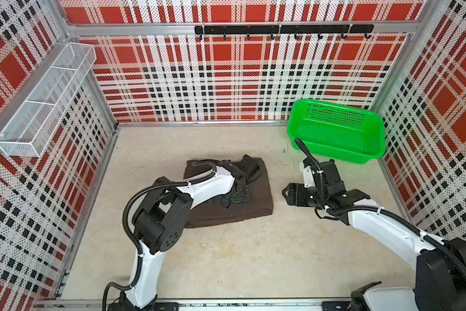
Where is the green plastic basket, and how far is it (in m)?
(348, 133), 1.195 m
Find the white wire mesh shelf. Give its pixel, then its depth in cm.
(29, 132), 70.2 cm
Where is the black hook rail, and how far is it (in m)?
(247, 29), 0.908 m
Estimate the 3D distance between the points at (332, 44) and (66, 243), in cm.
118.8
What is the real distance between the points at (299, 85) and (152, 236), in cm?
88.9
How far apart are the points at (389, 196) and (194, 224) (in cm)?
72.5
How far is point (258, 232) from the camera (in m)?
0.91
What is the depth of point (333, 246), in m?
0.88
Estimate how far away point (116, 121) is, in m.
1.29
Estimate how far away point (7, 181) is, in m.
0.69
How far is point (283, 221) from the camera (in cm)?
93.0
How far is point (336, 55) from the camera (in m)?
1.03
